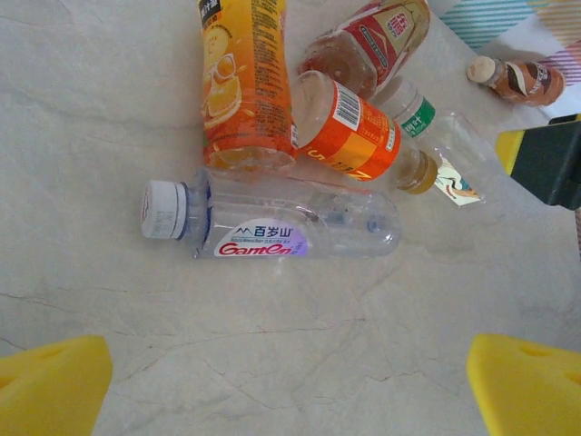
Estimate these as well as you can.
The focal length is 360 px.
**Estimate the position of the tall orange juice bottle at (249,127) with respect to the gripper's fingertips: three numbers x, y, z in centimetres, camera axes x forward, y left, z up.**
(11.1, 2.1, 8.8)

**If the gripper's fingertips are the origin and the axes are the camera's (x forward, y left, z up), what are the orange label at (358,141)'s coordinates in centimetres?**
(16.6, -5.2, 9.2)

